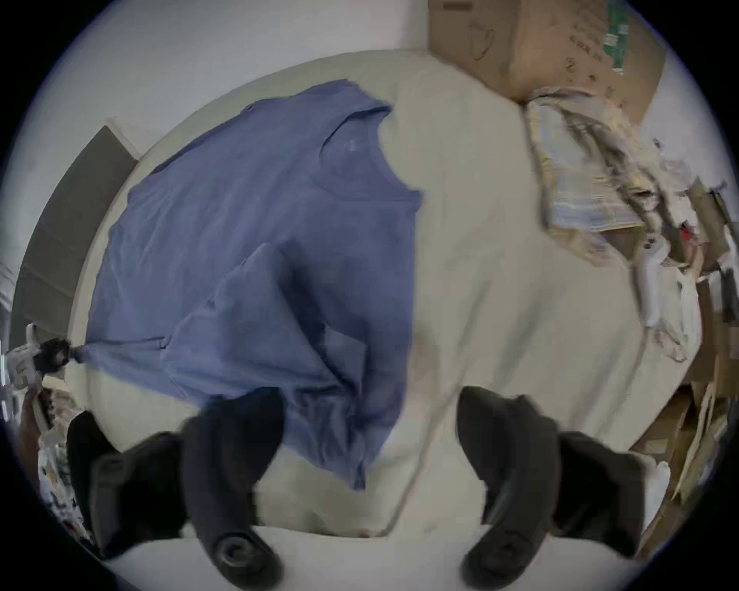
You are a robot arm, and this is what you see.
The point at (448, 464) has a depth from the camera of 12 centimeters.
The depth of the point at (340, 179) is 19 centimeters.
The point at (423, 342) appears at a camera distance of 14 centimeters.
Depth-wise, of the point at (507, 147) and the point at (412, 455), the nearer is the point at (412, 455).
The 3D distance between the point at (455, 276) and the point at (340, 179) comes to 14 centimeters.
The direct distance between the point at (412, 455) and the point at (423, 342) works out to 8 centimeters.
